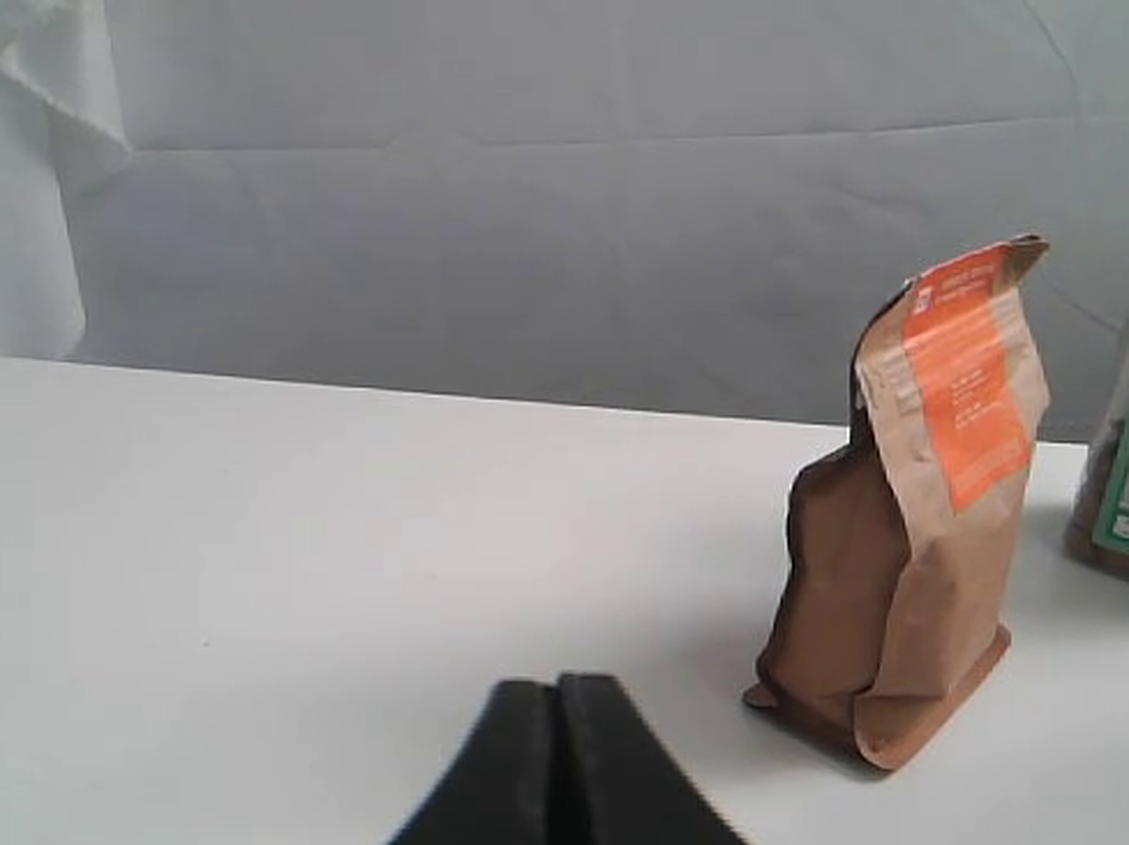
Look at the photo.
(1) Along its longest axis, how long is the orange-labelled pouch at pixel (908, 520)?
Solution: 176 mm.
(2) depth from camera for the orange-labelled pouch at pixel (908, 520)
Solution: 359 mm.
